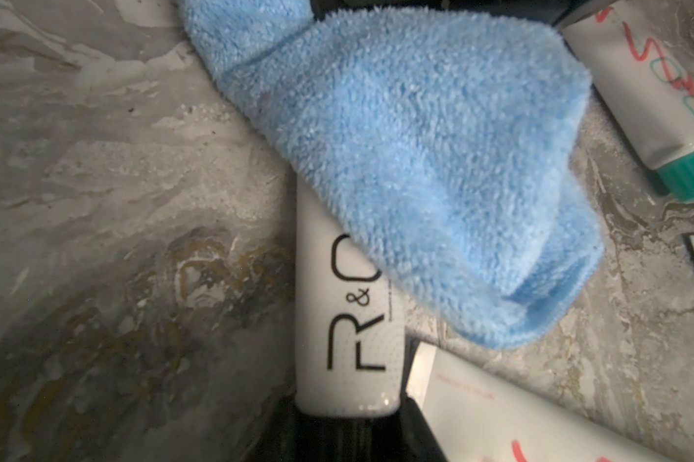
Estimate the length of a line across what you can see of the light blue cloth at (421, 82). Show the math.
Actual span ≈ 6.8 cm
Opposite edges: (309, 183), (495, 16)
Span in the image = √((495 − 309)² + (183 − 16)²) = 250 px
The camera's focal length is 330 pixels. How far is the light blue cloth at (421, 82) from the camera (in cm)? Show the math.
Distance from the camera = focal length × actual span ÷ span in the image = 330 × 6.8 ÷ 250 = 9.0 cm
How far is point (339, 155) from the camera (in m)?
0.09
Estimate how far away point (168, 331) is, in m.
0.10
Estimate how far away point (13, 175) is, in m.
0.10
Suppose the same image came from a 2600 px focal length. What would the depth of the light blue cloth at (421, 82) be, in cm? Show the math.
Distance from the camera = focal length × actual span ÷ span in the image = 2600 × 6.8 ÷ 250 = 70.7 cm
